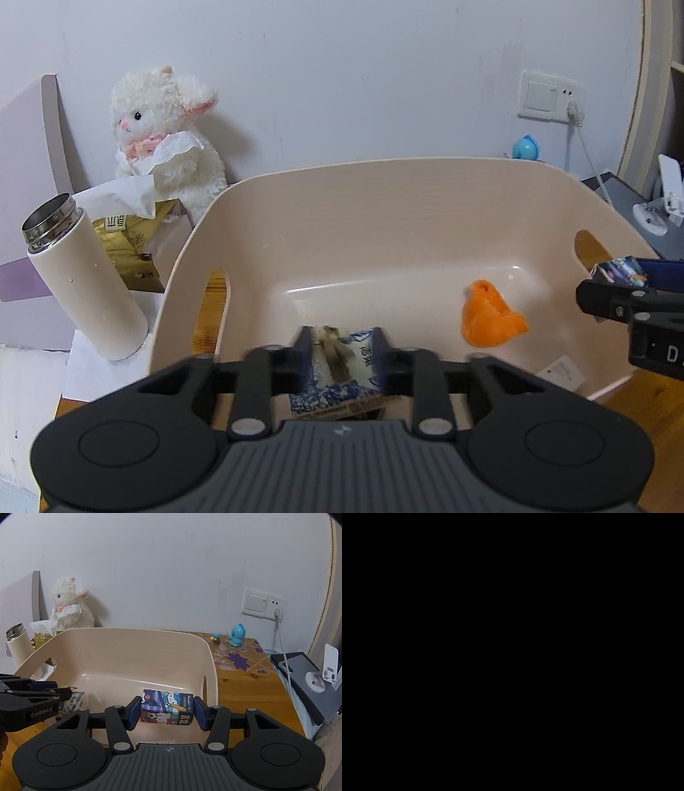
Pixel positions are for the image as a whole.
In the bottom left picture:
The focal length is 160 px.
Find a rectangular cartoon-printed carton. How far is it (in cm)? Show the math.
Location: (168, 709)
Edges: (166, 724), (168, 691)
Span in pixels = sqrt((168 - 166)^2 + (724 - 691)^2) = 33 px
Real span: about 2.8 cm
Depth = focal length * real span / span in pixels = 160 * 2.8 / 33 = 13.6 cm
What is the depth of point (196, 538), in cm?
35.6
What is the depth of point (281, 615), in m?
0.435
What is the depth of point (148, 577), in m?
0.442
